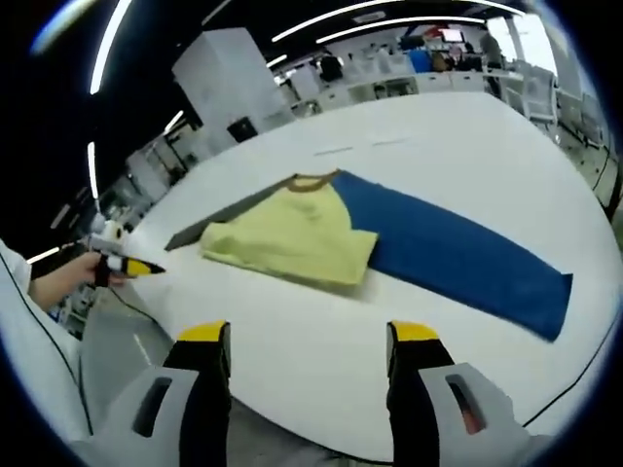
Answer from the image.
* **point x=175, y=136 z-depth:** 421.0cm.
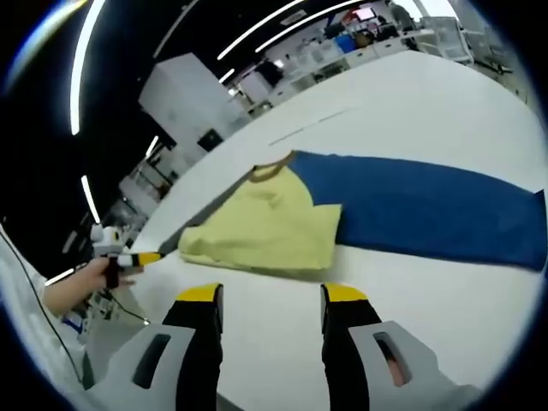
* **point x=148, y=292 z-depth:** 41.2cm.
